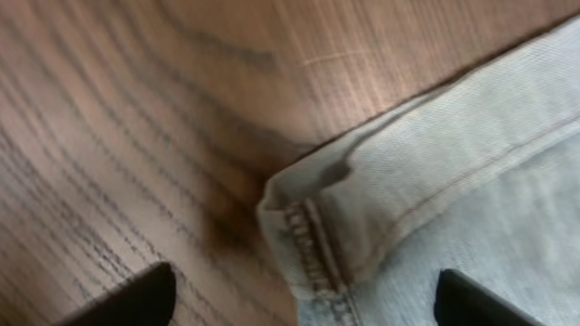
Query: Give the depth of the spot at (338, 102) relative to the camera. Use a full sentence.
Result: Along the camera's viewing axis, the spot at (338, 102) is 0.11m out.
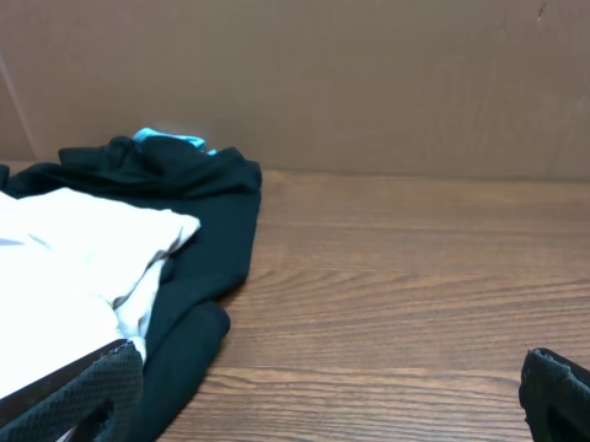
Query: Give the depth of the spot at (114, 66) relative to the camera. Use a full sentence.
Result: Along the camera's viewing axis, the spot at (114, 66) is 0.57m out.
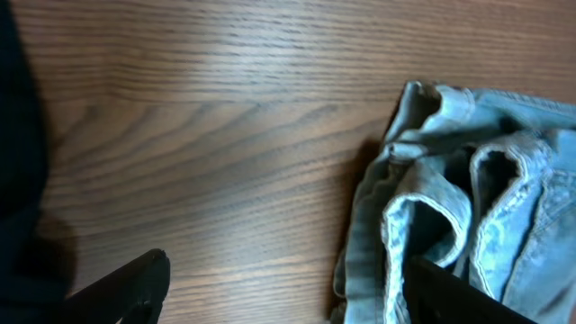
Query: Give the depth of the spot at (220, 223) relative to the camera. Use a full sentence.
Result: Along the camera's viewing axis, the spot at (220, 223) is 0.21m out.
